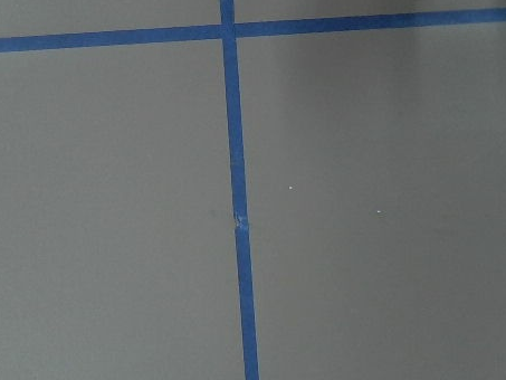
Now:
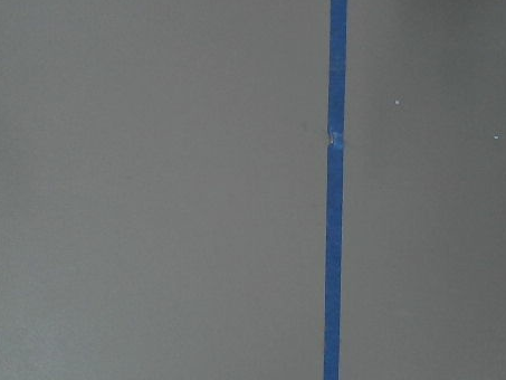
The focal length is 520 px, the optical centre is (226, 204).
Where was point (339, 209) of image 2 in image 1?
[249, 282]
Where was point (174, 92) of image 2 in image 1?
[99, 192]
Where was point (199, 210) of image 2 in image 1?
[127, 291]
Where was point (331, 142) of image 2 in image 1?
[237, 225]
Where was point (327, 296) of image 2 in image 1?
[246, 359]
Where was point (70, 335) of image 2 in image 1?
out of view
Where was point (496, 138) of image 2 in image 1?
[379, 211]
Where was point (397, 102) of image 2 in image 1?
[290, 187]
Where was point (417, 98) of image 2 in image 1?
[307, 183]
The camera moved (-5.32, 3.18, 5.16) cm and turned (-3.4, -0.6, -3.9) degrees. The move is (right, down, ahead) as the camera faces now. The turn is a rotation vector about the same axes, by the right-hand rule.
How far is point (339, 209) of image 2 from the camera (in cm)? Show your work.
Match in image 1: (249, 282)
Lens distortion: small
With the camera's turn undone = (249, 282) rotated by (3.4, 0.6, 3.9) degrees = (250, 252)
Shift in x = 250 - 339 = -89 px
Pixels from centre = 250 - 226 = 24 px
Depth = (focal length * move right - pixels from centre * move ahead) / shift = (520 * (-5.32) - 24 * 5.16) / (-89) = (-2766.4 - 123.84) / (-89) = -2890.24 / (-89) = 32.5 cm
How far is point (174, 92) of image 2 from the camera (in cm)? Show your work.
Match in image 1: (99, 192)
Lens distortion: small
With the camera's turn undone = (99, 192) rotated by (3.4, 0.6, 3.9) degrees = (106, 153)
Shift in x = 106 - 174 = -68 px
Pixels from centre = 106 - 226 = -120 px
Depth = (focal length * move right - pixels from centre * move ahead) / shift = (520 * (-5.32) - (-120) * 5.16) / (-68) = (-2766.4 - (-619.2)) / (-68) = -2147.2 / (-68) = 31.6 cm
